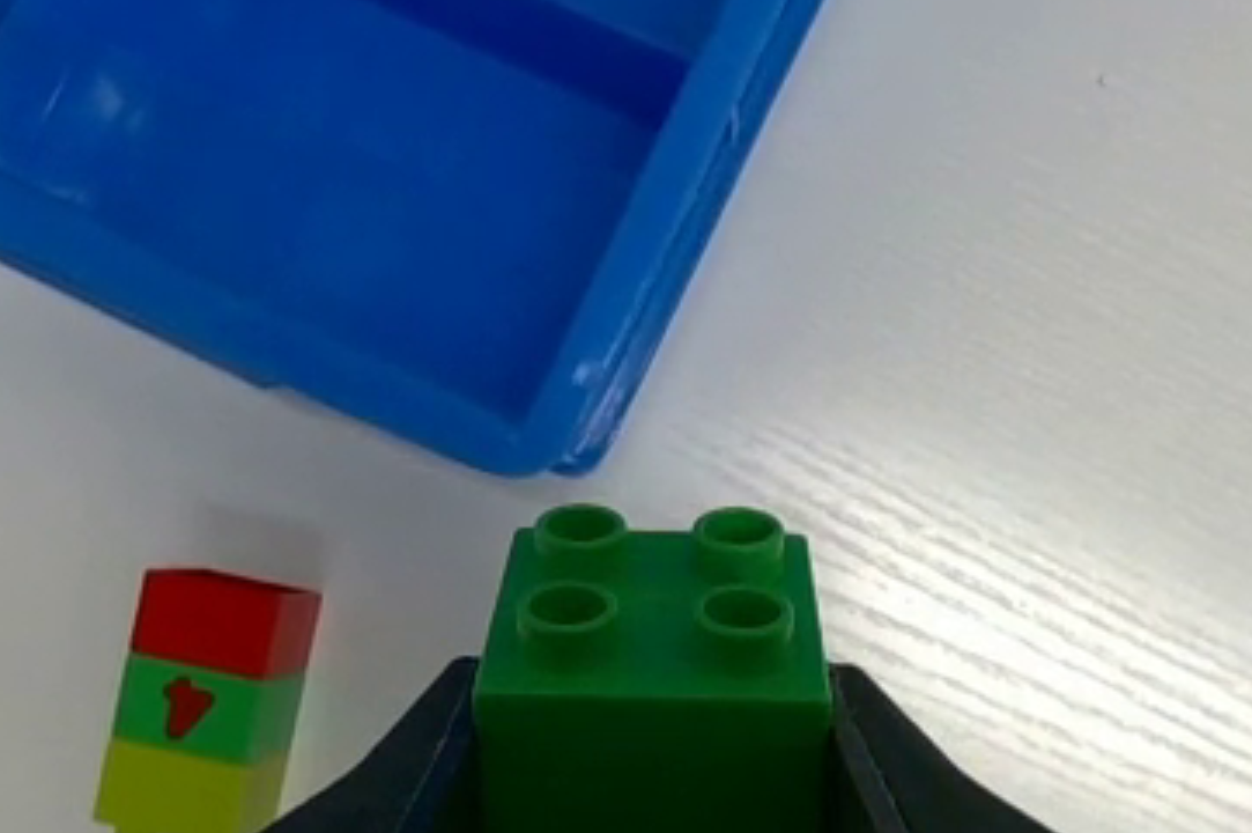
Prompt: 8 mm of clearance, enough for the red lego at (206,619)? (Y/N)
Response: N

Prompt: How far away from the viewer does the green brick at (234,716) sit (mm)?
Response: The green brick at (234,716) sits 300 mm from the camera.

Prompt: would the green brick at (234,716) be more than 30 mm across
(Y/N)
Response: N

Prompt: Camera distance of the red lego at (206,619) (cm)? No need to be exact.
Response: Looking through the camera, the red lego at (206,619) is about 30 cm away.

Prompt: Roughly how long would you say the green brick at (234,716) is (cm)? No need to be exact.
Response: The estimated length of the green brick at (234,716) is 4 cm.

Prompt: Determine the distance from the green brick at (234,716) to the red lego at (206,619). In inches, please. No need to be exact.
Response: Going straight from the green brick at (234,716) to the red lego at (206,619) covers 1 in.

